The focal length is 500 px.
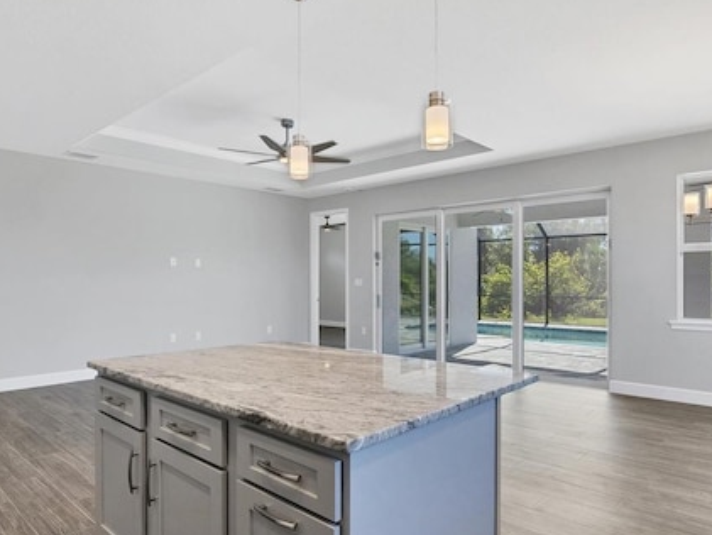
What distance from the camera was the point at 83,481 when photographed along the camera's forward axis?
3.00 m

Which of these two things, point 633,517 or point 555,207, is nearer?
point 633,517

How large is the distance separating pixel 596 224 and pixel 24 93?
18.0ft

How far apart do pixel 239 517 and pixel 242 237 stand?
21.2 feet

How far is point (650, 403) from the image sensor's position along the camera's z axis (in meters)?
4.72

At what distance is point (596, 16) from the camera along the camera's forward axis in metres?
2.77

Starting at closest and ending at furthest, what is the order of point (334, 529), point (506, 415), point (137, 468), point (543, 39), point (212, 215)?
point (334, 529), point (137, 468), point (543, 39), point (506, 415), point (212, 215)

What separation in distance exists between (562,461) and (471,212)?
12.5 feet

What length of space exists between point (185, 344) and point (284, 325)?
174 cm

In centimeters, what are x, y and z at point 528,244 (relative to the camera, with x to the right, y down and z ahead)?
(206, -27, 593)

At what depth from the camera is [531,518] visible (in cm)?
250

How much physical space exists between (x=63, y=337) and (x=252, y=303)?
264 centimetres

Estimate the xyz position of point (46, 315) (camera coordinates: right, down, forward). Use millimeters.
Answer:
(-3521, 555, 5713)

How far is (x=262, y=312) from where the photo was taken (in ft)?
25.8

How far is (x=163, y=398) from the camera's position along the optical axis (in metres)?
1.75

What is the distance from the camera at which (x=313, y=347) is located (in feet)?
8.43

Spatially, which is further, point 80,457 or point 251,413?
point 80,457

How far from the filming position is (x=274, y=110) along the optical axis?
4.80 meters

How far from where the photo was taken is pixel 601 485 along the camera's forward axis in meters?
2.88

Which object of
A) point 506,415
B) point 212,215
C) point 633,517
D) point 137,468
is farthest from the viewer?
point 212,215

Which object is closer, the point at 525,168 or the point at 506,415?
the point at 506,415

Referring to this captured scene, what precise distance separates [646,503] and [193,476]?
2413mm

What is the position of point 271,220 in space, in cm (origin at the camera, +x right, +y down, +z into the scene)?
(-134, -73, 795)
